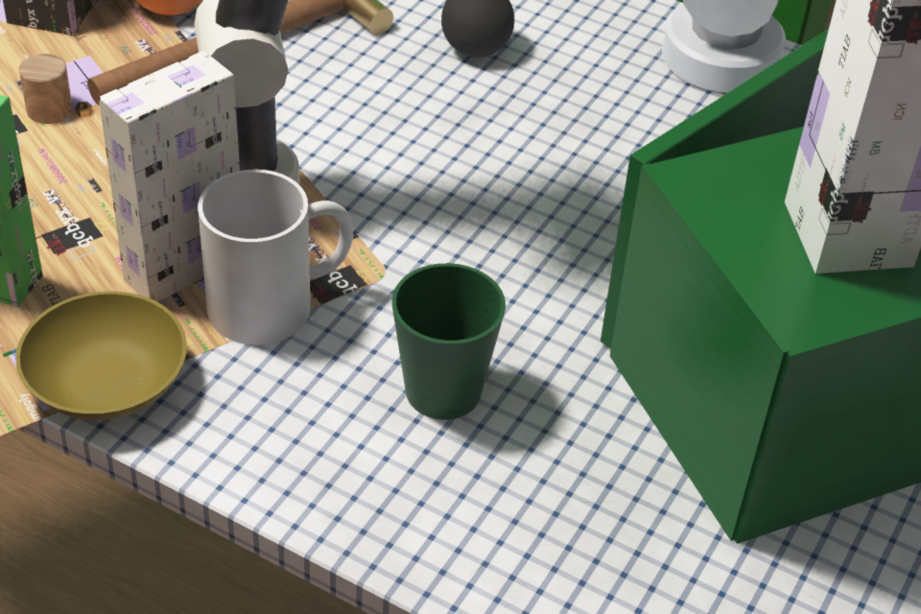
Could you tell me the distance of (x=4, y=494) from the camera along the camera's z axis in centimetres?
209.1

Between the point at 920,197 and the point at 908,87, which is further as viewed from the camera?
the point at 920,197

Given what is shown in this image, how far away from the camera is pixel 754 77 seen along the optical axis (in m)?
1.146

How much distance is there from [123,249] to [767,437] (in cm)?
50.4

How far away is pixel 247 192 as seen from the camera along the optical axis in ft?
3.879

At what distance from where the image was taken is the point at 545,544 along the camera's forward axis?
1.075 metres

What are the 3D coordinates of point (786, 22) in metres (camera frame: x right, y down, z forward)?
(0.497, -0.434, 2.437)

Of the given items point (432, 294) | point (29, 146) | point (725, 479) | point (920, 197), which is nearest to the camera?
point (920, 197)

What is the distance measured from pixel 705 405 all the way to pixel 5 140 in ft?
1.701

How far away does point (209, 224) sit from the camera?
112.7 centimetres

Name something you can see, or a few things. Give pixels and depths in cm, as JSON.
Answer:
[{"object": "cup", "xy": [446, 316], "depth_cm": 115.6}, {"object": "nut", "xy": [83, 108], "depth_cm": 137.6}]

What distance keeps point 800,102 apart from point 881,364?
0.274 m

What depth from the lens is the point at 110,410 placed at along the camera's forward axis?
1.095 m

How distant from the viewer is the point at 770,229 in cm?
103.0

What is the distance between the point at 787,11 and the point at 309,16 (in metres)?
1.162

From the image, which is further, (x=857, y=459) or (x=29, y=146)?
(x=29, y=146)

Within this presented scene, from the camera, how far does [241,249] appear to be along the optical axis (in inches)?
44.19

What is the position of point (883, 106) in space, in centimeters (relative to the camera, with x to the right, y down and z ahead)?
(24.1, -11.5, 91.1)
